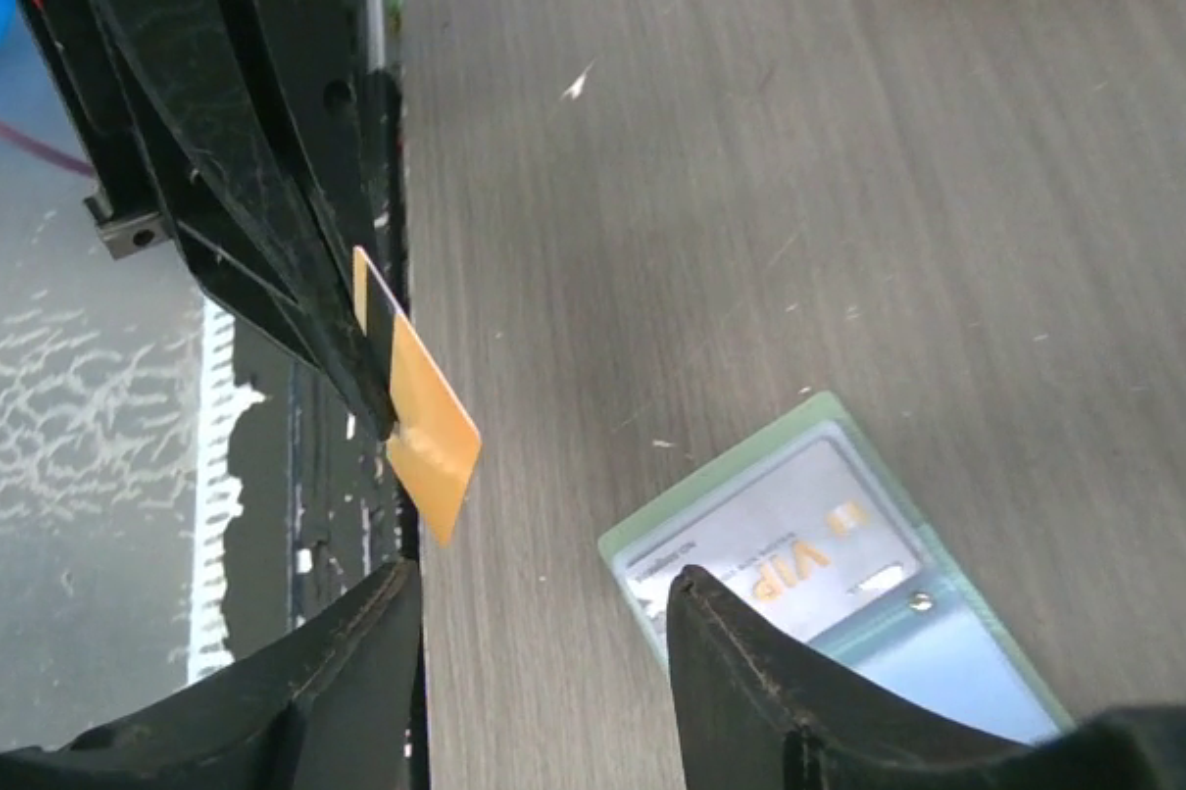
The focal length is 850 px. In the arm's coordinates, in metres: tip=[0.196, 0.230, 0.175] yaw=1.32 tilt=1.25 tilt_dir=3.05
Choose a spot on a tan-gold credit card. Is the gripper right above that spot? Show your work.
Tan-gold credit card: at (434, 442)
Going straight down, the gripper lands at: (745, 678)
Gap right in the image ≈ -0.040 m
Gap up in the image ≈ 0.041 m
Image right, in the arm's axes = (cos(yaw), sin(yaw)) = (cos(1.32), sin(1.32)) = (0.248, 0.969)
Image up, in the arm's axes = (-sin(yaw), cos(yaw)) = (-0.969, 0.248)
Move = gap right × image right + gap up × image up = -0.040 × (0.248, 0.969) + 0.041 × (-0.969, 0.248) = (-0.050, -0.029) m
Goal = tip + move = (0.196, 0.230) + (-0.050, -0.029) = (0.146, 0.201) m
Distance to move = √((-0.050)² + (-0.029)²) = 0.058 m
Lined up (within 0.02 m)? 0.058 ≥ 0.02, so no
